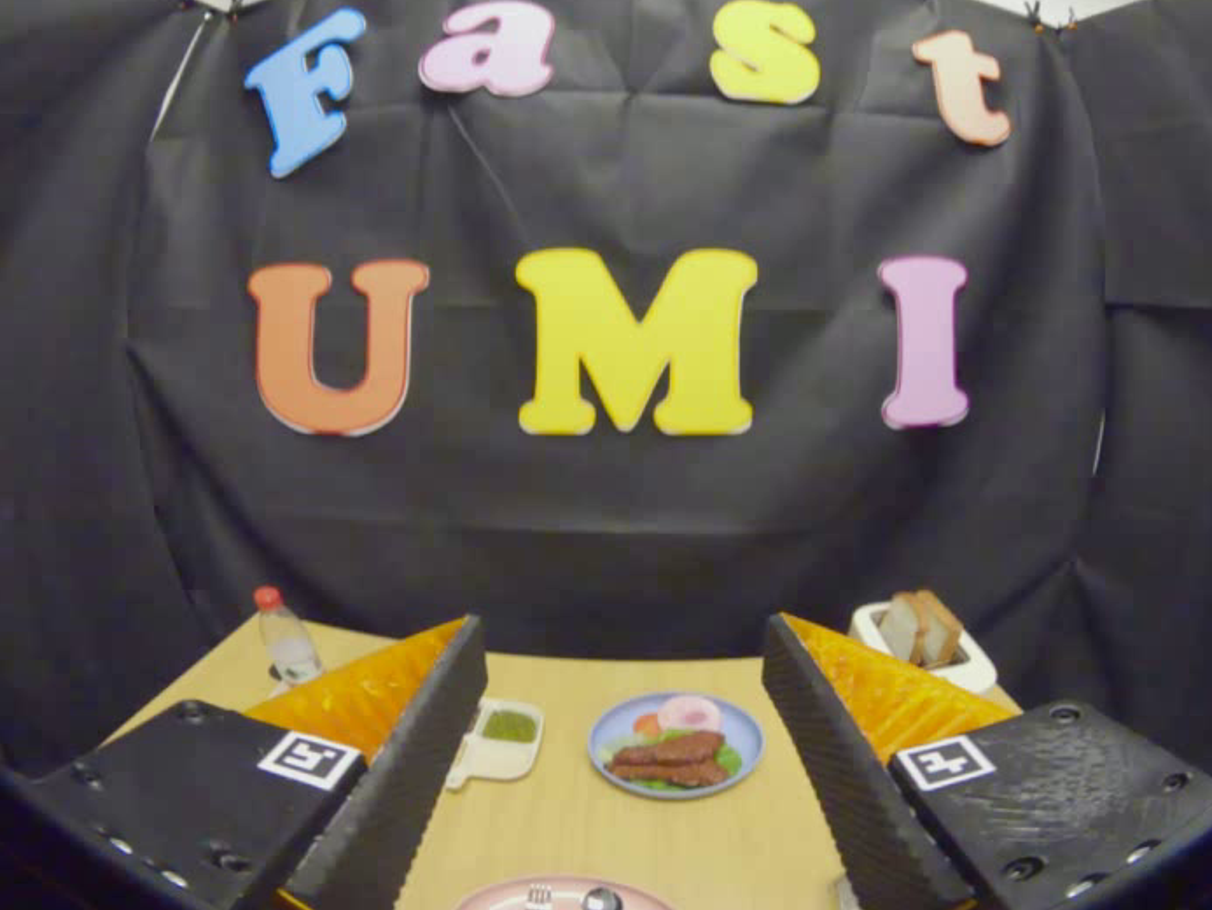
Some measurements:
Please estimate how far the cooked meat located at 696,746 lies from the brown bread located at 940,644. 30.2 centimetres
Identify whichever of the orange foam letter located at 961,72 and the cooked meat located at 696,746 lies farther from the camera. The orange foam letter
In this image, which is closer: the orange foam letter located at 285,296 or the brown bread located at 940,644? The brown bread
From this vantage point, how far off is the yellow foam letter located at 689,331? 83.0 centimetres
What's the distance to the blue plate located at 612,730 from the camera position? 55.1 centimetres
